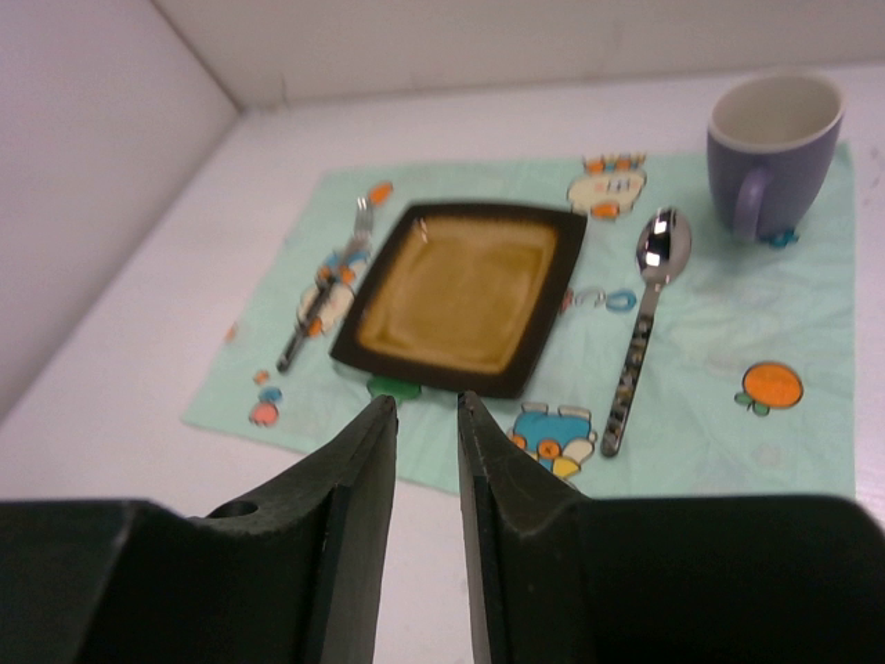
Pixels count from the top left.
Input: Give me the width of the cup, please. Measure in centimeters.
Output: 8.0 centimetres.
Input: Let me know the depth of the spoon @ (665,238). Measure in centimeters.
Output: 43.3 centimetres.
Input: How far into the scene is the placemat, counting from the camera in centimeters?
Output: 36.4 centimetres.
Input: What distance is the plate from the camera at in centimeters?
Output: 49.1 centimetres.
